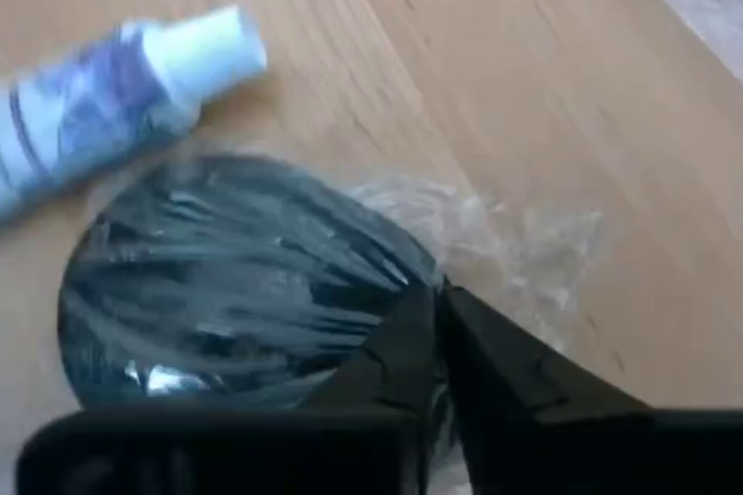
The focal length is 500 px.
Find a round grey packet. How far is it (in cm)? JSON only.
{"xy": [237, 303], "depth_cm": 10.2}
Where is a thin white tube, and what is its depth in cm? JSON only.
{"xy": [60, 111], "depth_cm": 10.3}
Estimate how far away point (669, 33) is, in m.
0.10
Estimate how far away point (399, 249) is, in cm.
10.2
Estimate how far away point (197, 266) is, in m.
0.10
